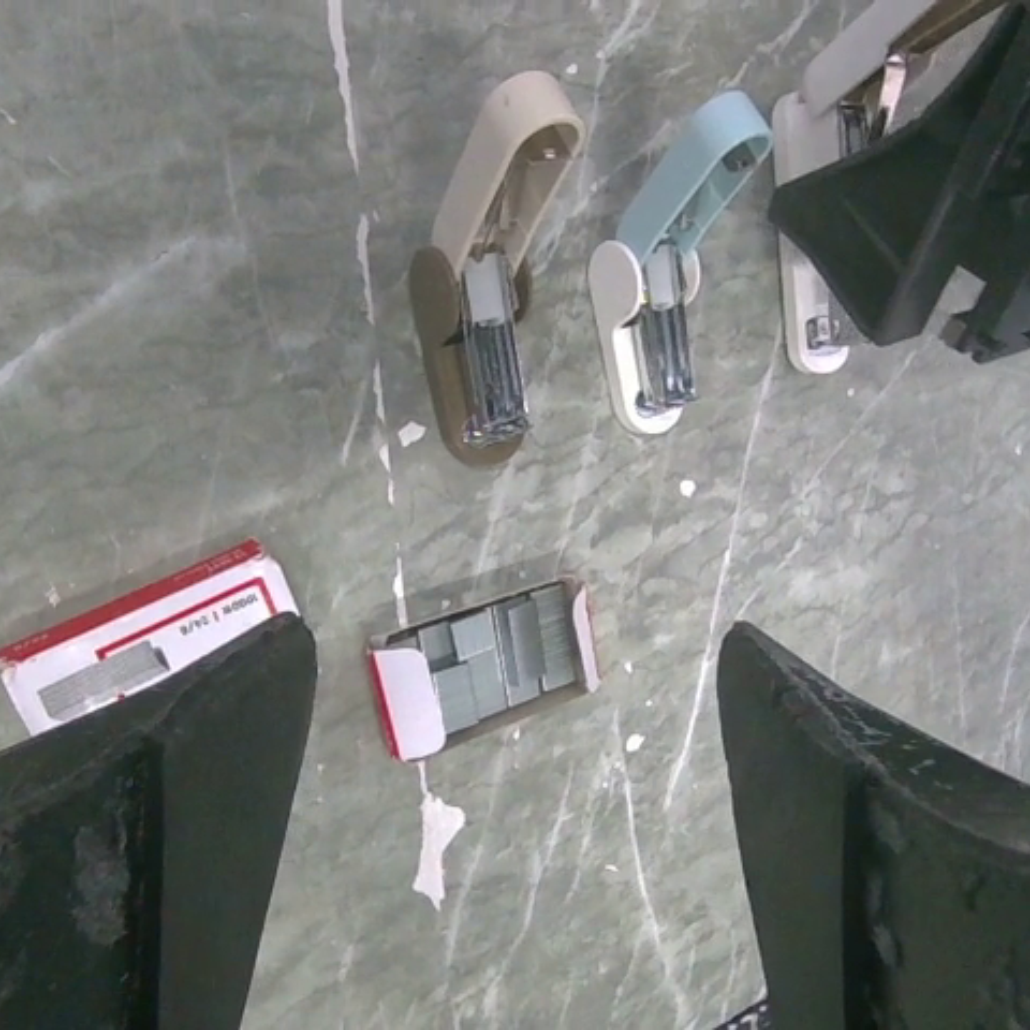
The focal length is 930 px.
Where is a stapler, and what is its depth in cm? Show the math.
Location: (644, 262)
Opposite edges: (618, 414), (710, 99)
Size in pixels = √((710 − 618)² + (414 − 99)²) = 328 px
Real size ≈ 10.3 cm
Depth = focal length × real size / size in pixels = 930 × 10.3 / 328 = 29.2 cm
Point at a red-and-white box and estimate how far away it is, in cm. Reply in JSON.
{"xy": [76, 666], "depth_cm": 21.8}
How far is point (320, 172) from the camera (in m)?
0.256
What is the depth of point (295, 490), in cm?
26.0
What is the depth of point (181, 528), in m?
0.244
